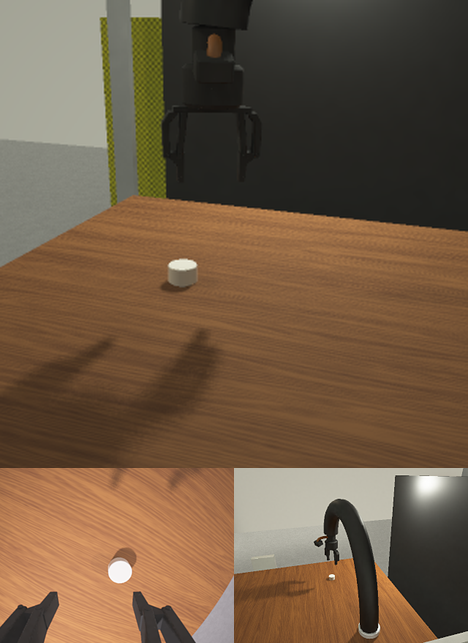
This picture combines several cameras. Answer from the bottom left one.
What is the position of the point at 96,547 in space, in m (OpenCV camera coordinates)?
(-0.033, -0.012, 0.259)

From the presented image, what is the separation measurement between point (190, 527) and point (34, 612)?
0.270m

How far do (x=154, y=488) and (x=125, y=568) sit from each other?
0.140m

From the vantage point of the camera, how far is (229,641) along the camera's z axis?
1562 millimetres

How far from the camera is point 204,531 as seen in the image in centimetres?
27.0

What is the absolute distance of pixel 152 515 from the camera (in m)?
0.255

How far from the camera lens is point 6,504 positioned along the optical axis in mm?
225

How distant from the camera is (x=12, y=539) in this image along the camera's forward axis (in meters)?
0.241

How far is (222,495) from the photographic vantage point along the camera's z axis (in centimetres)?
25.7

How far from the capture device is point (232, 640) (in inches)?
61.61

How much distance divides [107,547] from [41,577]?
0.129 m

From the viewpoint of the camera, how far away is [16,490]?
22.2cm

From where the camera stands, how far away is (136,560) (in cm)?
27.0

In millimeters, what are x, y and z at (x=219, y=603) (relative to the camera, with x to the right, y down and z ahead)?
(1058, 471, 1369)

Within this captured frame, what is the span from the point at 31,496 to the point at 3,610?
0.802 feet

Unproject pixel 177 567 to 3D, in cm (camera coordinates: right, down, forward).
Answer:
(11.1, 2.0, 28.0)
